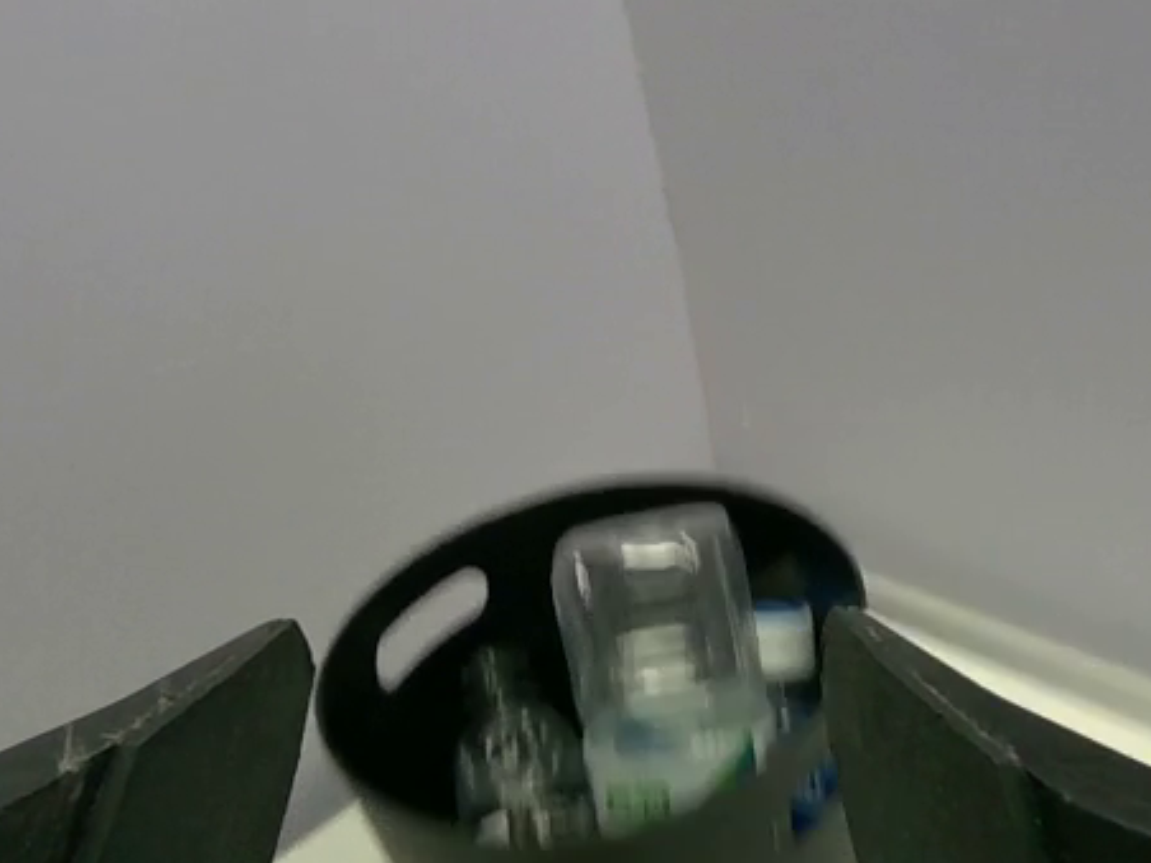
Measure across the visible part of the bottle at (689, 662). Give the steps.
True span ≈ 6.2 cm
Edges: (575, 685), (754, 649)
Span in pixels = √((754 - 575)² + (685 - 649)²) = 183 px
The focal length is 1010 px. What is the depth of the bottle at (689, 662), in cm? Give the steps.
Depth = focal length × true span / span in pixels = 1010 × 6.2 / 183 = 34.2 cm
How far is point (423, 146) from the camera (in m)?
0.61
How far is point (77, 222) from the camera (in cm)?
49.8
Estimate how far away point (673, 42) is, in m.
0.65
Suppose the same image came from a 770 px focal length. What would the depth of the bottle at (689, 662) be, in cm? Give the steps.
Depth = focal length × true span / span in pixels = 770 × 6.2 / 183 = 26.1 cm
